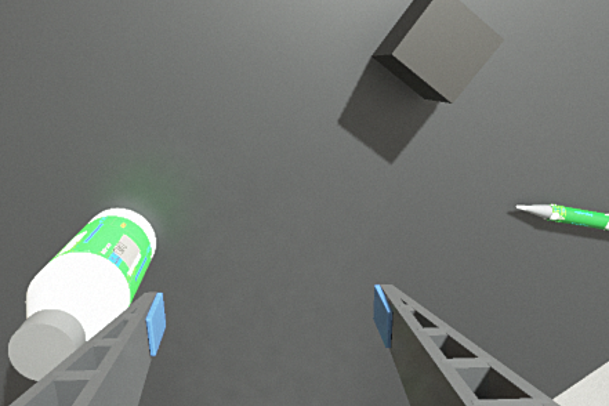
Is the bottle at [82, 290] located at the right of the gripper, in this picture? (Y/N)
N
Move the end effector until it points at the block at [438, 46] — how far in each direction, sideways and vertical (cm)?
right by 10.1 / up by 8.9
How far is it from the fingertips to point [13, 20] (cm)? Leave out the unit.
25.6
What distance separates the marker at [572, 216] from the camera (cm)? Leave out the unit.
32.4
